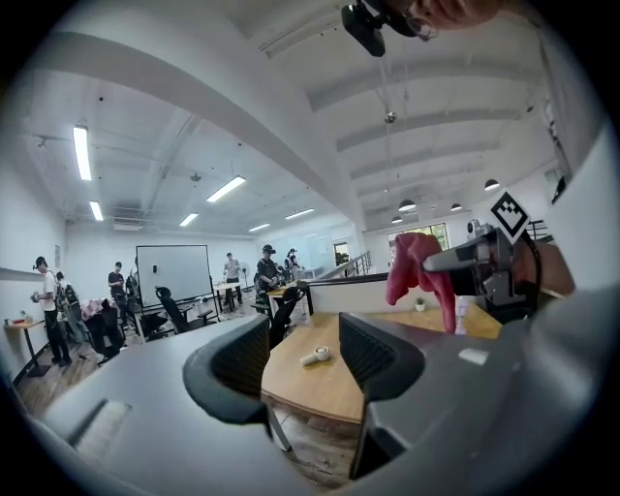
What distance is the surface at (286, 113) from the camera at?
1.20 m

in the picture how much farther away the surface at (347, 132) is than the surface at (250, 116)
2.10 m

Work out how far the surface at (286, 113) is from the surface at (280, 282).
2.62 m

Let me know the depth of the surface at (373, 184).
5.15 m

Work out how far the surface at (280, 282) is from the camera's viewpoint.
2.76 m

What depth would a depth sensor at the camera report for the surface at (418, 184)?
4.65 m

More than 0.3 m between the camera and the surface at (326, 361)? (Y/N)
Y

